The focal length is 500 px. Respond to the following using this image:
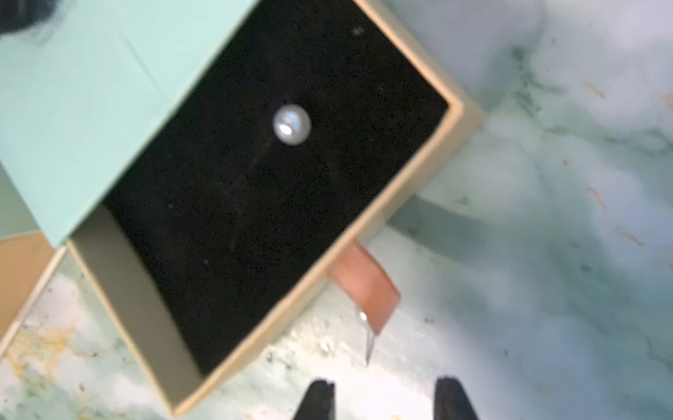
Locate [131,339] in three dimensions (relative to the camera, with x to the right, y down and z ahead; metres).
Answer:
(-0.044, 0.025, 0.118)

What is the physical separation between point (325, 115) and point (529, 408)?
0.077 meters

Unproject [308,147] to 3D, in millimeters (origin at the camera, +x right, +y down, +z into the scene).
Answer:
(-6, -14, 112)

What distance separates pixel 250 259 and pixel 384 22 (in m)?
0.060

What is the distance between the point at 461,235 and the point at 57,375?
5.51 inches

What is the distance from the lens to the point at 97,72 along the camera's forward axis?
0.366ft

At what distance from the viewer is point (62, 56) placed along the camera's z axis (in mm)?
115

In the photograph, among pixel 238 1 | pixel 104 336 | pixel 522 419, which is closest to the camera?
pixel 238 1

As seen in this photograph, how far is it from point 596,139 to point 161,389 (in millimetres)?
107

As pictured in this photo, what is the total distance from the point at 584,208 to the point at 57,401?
0.557ft

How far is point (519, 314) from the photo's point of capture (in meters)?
0.117

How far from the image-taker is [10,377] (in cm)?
18.7

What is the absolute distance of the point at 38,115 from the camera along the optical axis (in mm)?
119

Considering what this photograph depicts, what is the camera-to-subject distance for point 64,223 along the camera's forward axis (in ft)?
0.394

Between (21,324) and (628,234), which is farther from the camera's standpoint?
(21,324)

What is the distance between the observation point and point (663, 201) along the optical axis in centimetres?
10.3

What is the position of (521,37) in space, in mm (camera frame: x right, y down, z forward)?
(43, -37, 109)

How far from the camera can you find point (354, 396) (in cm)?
13.5

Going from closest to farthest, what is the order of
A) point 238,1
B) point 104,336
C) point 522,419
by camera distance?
point 238,1
point 522,419
point 104,336

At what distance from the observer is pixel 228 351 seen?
12.1cm

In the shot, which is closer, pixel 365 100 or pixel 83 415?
pixel 365 100

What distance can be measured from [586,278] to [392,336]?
47 mm

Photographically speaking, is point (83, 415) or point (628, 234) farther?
point (83, 415)
